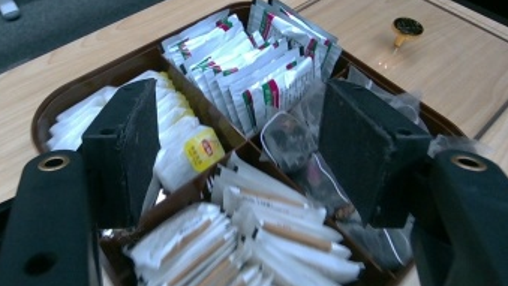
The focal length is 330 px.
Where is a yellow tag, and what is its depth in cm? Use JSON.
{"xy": [203, 147], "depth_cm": 26.8}
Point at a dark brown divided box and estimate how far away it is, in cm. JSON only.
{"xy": [146, 59], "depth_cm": 29.7}
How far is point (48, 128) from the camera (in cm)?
25.5
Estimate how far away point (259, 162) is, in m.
0.237
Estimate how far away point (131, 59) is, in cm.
28.8
